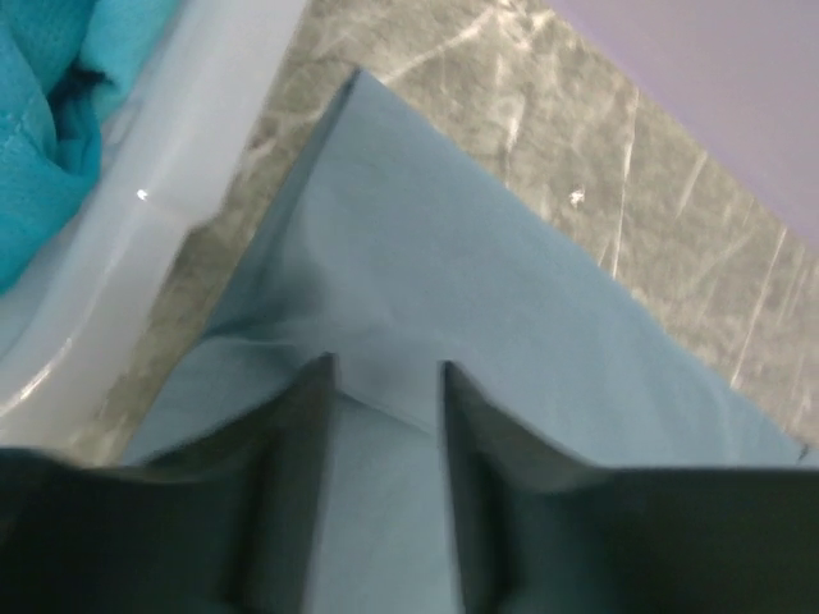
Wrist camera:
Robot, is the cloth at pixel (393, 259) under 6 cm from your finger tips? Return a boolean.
false
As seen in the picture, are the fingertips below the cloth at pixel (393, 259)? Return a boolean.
true
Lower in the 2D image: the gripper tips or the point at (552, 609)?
the point at (552, 609)
